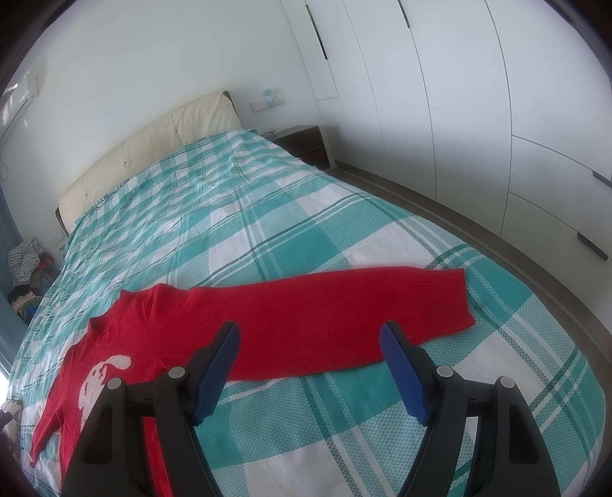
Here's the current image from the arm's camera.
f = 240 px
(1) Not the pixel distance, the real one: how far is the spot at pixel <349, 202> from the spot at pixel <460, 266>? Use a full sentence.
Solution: Measured in 3D, the distance from the spot at pixel <349, 202> to the spot at pixel <460, 266> is 18.7 cm.
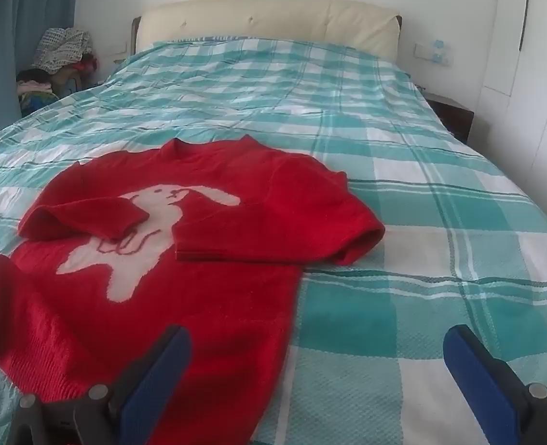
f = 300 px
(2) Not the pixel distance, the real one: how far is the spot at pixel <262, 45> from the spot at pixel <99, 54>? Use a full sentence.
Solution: Measured in 3D, the distance from the spot at pixel <262, 45> to the spot at pixel <99, 54> is 154.7 cm.
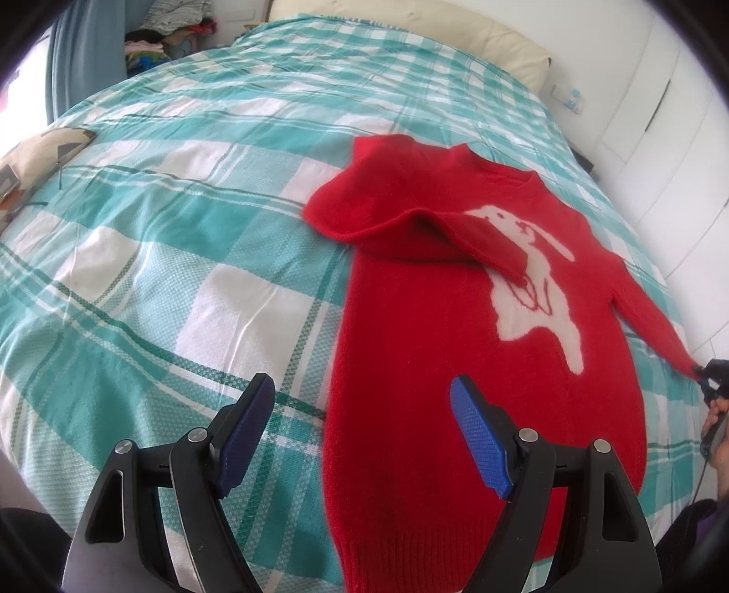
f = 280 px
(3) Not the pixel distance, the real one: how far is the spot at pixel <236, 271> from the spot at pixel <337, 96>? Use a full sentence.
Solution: Measured in 3D, the distance from the spot at pixel <236, 271> to the spot at pixel <337, 96> is 44.7 cm.
